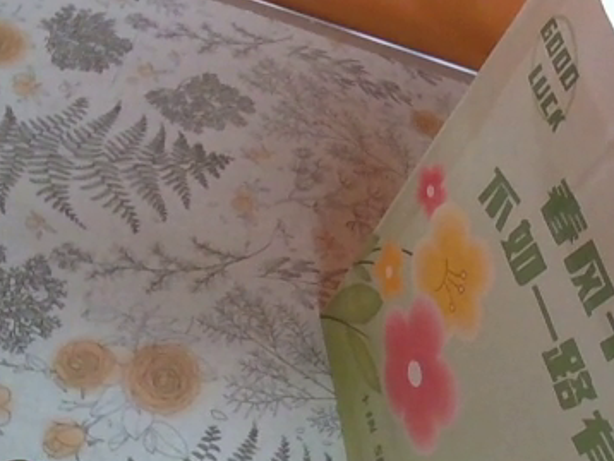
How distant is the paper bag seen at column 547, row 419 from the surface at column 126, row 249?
approximately 26.4 cm
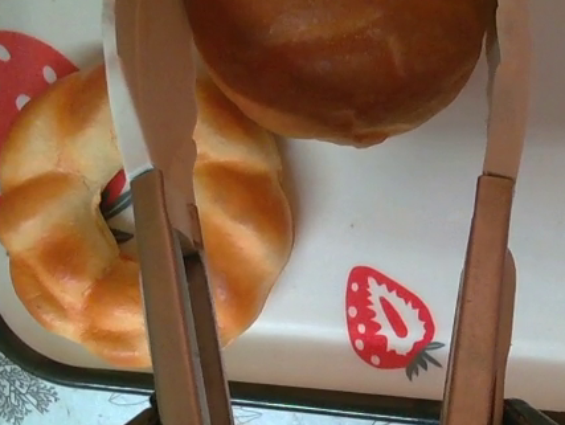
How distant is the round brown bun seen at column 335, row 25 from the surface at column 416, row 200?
approximately 7.6 cm
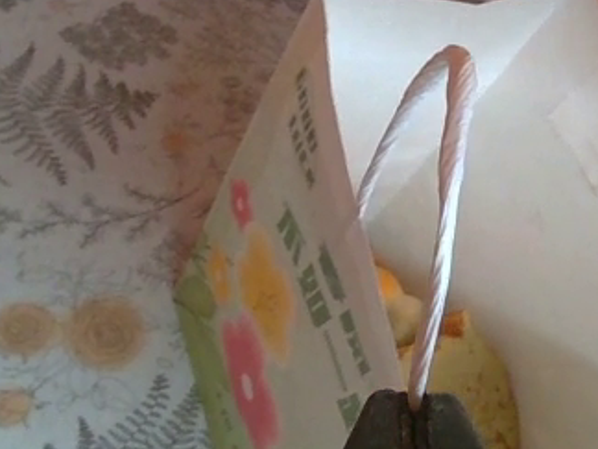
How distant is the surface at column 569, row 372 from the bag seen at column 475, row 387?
approximately 5.6 cm
